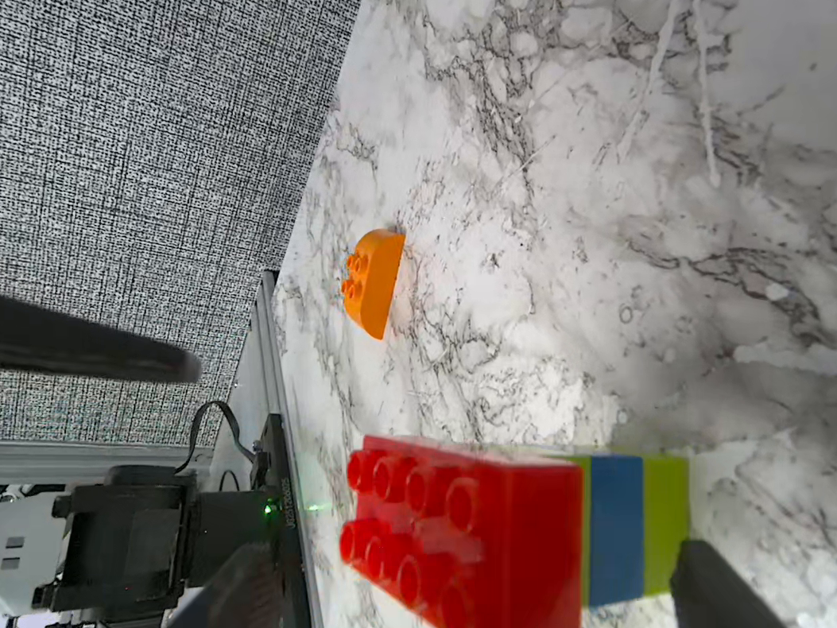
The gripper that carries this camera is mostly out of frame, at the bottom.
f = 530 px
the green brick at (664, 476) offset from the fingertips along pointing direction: 4 centimeters.
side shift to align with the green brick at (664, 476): 5 centimeters to the right.
